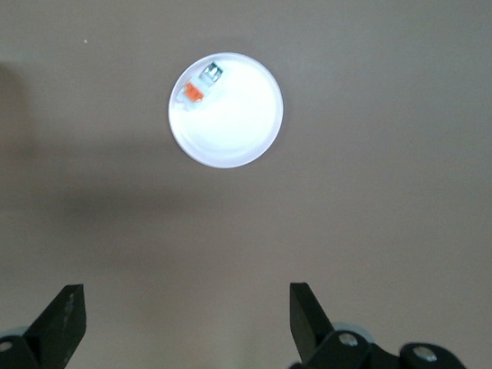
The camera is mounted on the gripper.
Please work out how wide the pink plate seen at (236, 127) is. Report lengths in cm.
18.8 centimeters
